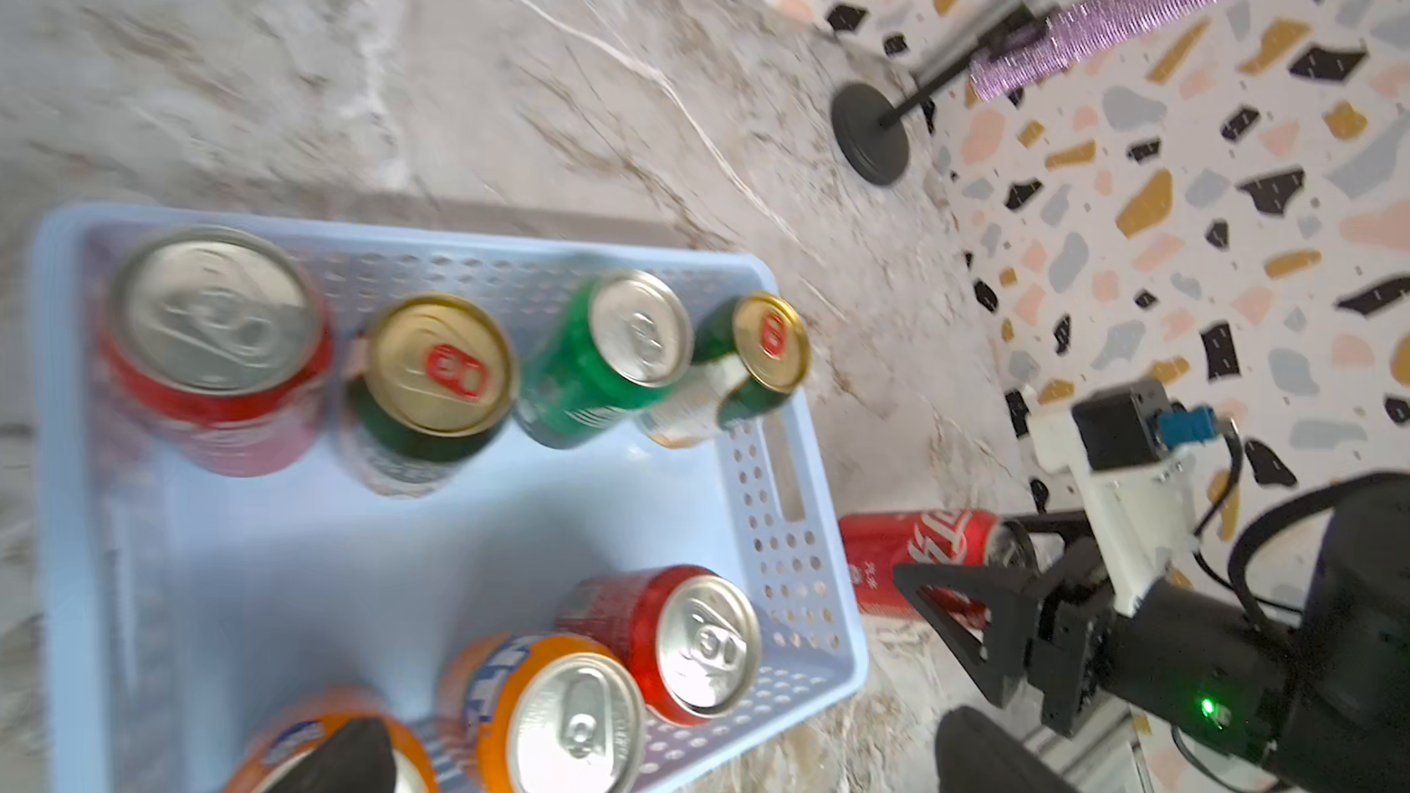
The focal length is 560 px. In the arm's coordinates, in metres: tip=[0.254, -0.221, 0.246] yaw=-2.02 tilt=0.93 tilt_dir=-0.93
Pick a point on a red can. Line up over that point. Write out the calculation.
Red can: pixel (212, 329)
Where the gripper would land: (417, 665)
Offset right in the picture ≈ -0.092 m
Offset up in the picture ≈ 0.100 m
Picture right, in the arm's axes = (cos(yaw), sin(yaw)) = (cos(-2.02), sin(-2.02)) = (-0.434, -0.901)
Picture up, in the arm's axes = (-sin(yaw), cos(yaw)) = (0.901, -0.434)
Move = offset right · picture right + offset up · picture up = -0.092 · (-0.434, -0.901) + 0.100 · (0.901, -0.434) = (0.130, 0.039) m
New position = tip + move = (0.254, -0.221) + (0.130, 0.039) = (0.384, -0.182) m
Length of the move = √(0.130² + 0.039²) = 0.136 m
Lined up before moving (within 0.02 m)? 0.136 ≥ 0.02, so no
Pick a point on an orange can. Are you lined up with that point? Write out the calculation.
Orange can: pixel (541, 705)
Where the gripper would land: (417, 665)
Offset right in the picture ≈ 0.023 m
Offset up in the picture ≈ -0.009 m
Picture right, in the arm's axes = (cos(yaw), sin(yaw)) = (cos(-2.02), sin(-2.02)) = (-0.434, -0.901)
Picture up, in the arm's axes = (-sin(yaw), cos(yaw)) = (0.901, -0.434)
Move = offset right · picture right + offset up · picture up = 0.023 · (-0.434, -0.901) + (-0.009) · (0.901, -0.434) = (-0.018, -0.017) m
New position = tip + move = (0.254, -0.221) + (-0.018, -0.017) = (0.236, -0.238) m
Length of the move = √((-0.018)² + (-0.017)²) = 0.025 m
Lined up (within 0.02 m)? 0.025 ≥ 0.02, so no
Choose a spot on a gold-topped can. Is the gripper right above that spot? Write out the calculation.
Gold-topped can: pixel (753, 346)
Where the gripper would land: (417, 665)
Offset right in the picture ≈ 0.127 m
Offset up in the picture ≈ 0.146 m
Picture right, in the arm's axes = (cos(yaw), sin(yaw)) = (cos(-2.02), sin(-2.02)) = (-0.434, -0.901)
Picture up, in the arm's axes = (-sin(yaw), cos(yaw)) = (0.901, -0.434)
Move = offset right · picture right + offset up · picture up = 0.127 · (-0.434, -0.901) + 0.146 · (0.901, -0.434) = (0.076, -0.178) m
New position = tip + move = (0.254, -0.221) + (0.076, -0.178) = (0.330, -0.399) m
Length of the move = √(0.076² + (-0.178)²) = 0.194 m
Lined up (within 0.02 m)? 0.194 ≥ 0.02, so no
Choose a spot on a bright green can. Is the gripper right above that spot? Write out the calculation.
Bright green can: pixel (614, 356)
Where the gripper would land: (417, 665)
Offset right in the picture ≈ 0.046 m
Offset up in the picture ≈ 0.122 m
Picture right, in the arm's axes = (cos(yaw), sin(yaw)) = (cos(-2.02), sin(-2.02)) = (-0.434, -0.901)
Picture up, in the arm's axes = (-sin(yaw), cos(yaw)) = (0.901, -0.434)
Move = offset right · picture right + offset up · picture up = 0.046 · (-0.434, -0.901) + 0.122 · (0.901, -0.434) = (0.090, -0.094) m
New position = tip + move = (0.254, -0.221) + (0.090, -0.094) = (0.344, -0.315) m
Length of the move = √(0.090² + (-0.094)²) = 0.130 m
Lined up (within 0.02 m)? 0.130 ≥ 0.02, so no
